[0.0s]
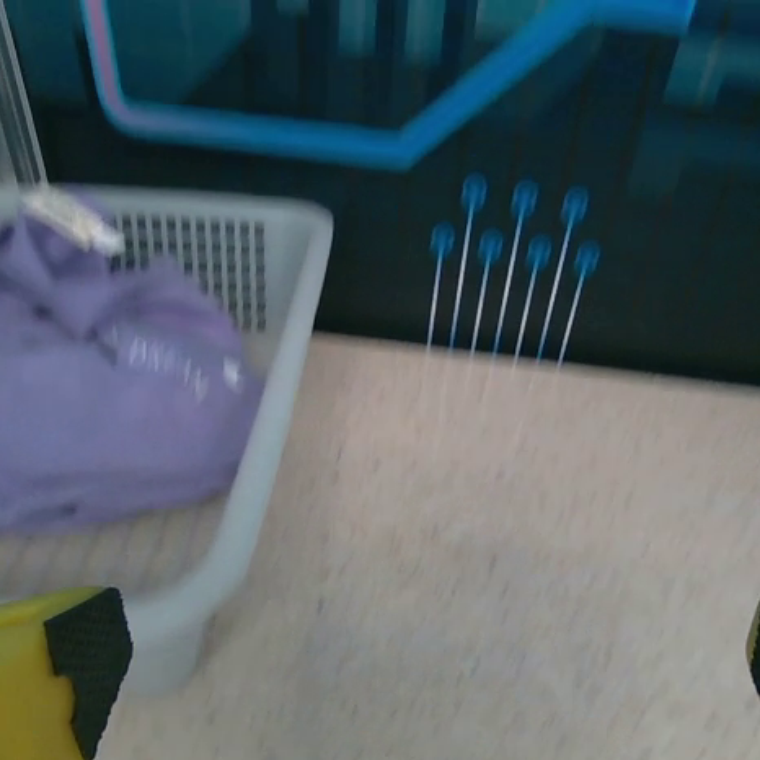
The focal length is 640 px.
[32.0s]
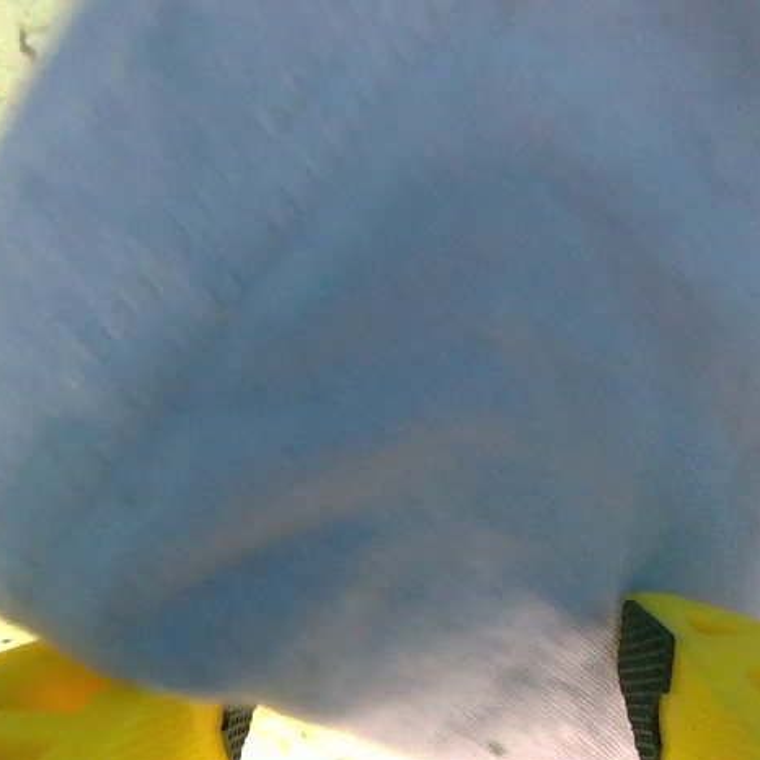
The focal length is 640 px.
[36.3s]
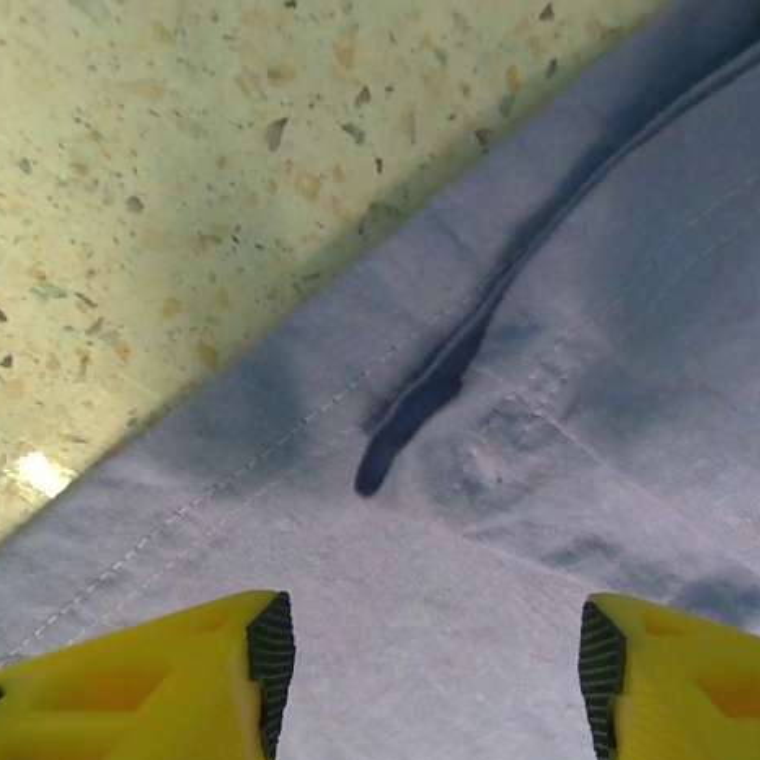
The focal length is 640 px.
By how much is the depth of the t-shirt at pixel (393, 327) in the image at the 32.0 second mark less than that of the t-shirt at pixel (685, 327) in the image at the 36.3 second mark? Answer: 2.9 cm
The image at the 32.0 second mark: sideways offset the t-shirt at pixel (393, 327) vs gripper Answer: 0.5 cm left
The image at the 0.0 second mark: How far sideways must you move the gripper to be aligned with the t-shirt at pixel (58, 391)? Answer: 17.0 cm left
